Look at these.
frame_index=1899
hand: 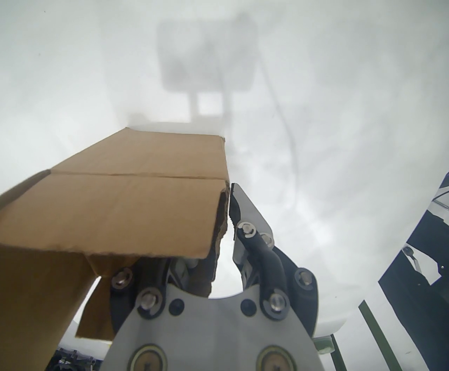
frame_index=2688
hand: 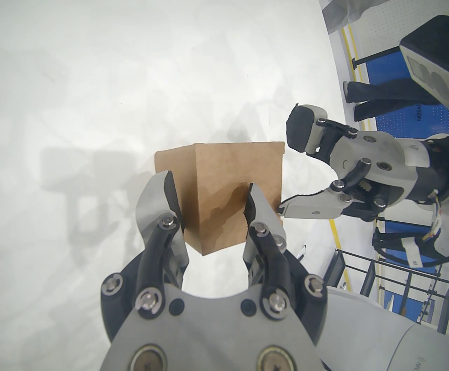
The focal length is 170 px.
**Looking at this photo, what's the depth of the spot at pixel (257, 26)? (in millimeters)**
Around 237 millimeters.

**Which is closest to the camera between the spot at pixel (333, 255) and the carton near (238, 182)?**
The carton near (238, 182).

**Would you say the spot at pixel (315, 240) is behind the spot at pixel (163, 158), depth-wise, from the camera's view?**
Yes.

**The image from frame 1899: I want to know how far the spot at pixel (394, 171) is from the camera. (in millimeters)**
Around 158 millimeters.

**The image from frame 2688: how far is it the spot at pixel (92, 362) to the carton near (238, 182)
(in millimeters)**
Around 224 millimeters.

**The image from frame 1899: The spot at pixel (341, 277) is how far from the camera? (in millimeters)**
Around 248 millimeters.

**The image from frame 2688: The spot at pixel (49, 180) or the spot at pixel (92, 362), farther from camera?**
The spot at pixel (92, 362).

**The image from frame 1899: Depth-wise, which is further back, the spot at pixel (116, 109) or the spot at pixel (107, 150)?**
The spot at pixel (116, 109).

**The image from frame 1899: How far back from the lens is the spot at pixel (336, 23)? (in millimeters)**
Around 101 millimeters.

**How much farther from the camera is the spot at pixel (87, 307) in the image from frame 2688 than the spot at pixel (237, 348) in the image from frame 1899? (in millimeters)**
95 millimeters.

